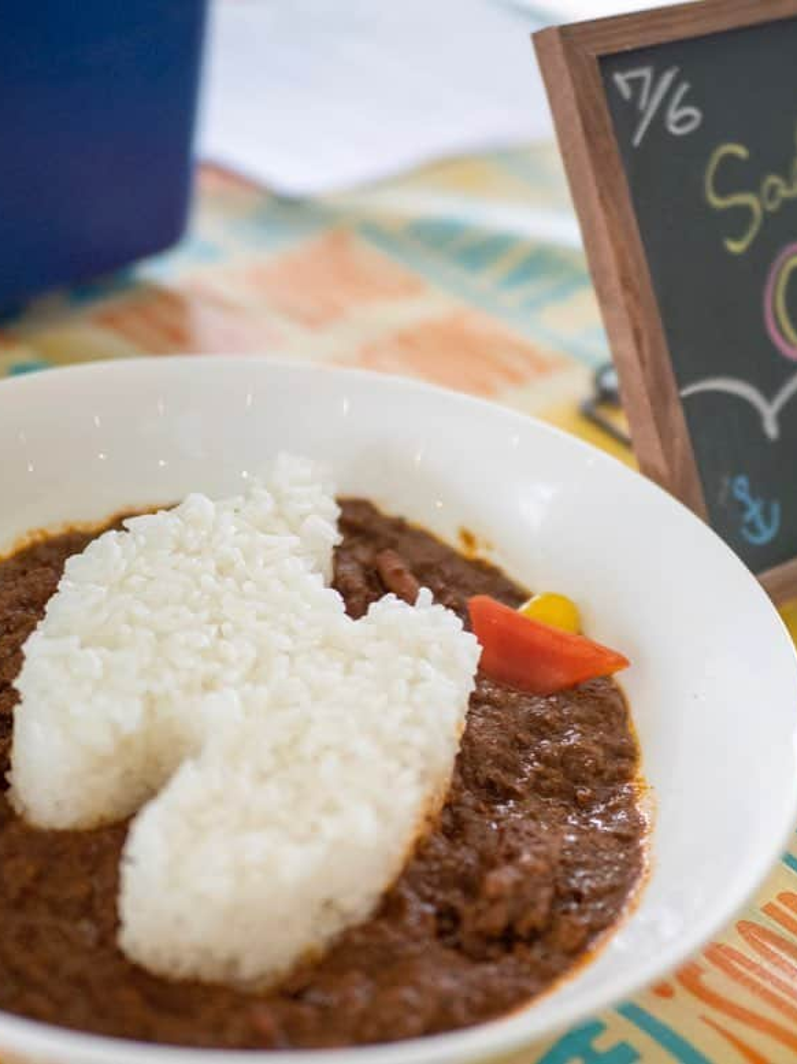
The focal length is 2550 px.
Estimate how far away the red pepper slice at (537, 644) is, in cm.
52.9
